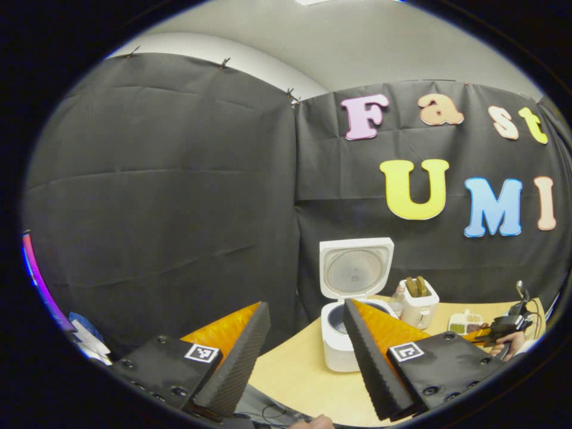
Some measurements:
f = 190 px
Seen from the camera, the spot at (214, 330) lies at a depth of 10 centimetres.
Of the spot at (407, 137) and the spot at (180, 239), the camera is closer to the spot at (180, 239).
A straight line from the spot at (214, 330) to the spot at (245, 241) would be 86 centimetres long.
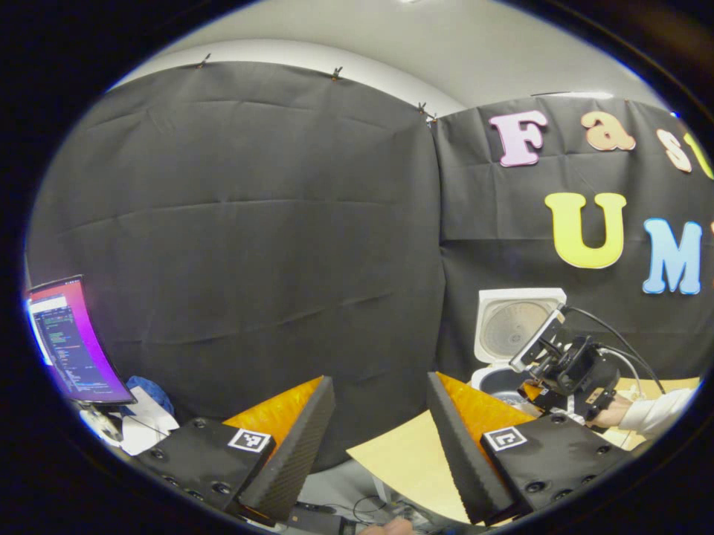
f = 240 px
Seen from the camera, the spot at (381, 210) lies at a depth of 95 centimetres.
Of the spot at (271, 307) and the spot at (474, 323), the camera is closer to the spot at (271, 307).
A straight line from the spot at (271, 307) to the spot at (425, 361) would be 86 centimetres long.
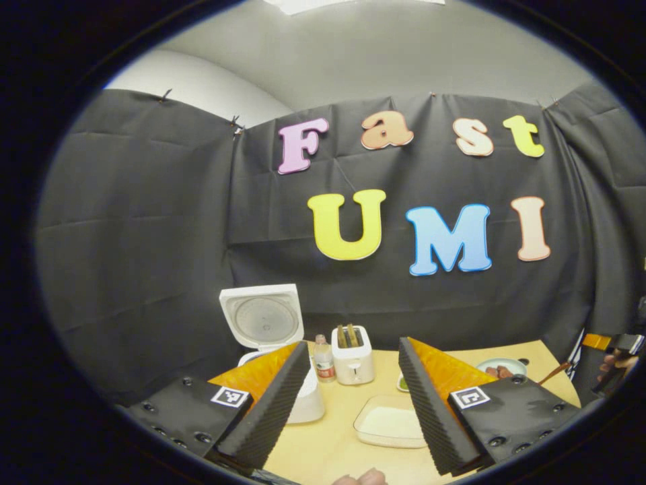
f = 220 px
Seen from the camera, the spot at (241, 197) lies at a depth of 123 centimetres.
Of the spot at (513, 298) and the spot at (401, 128), the camera is closer to the spot at (513, 298).
A straight line from the spot at (336, 84) to the spot at (513, 298) would be 307 centimetres long.
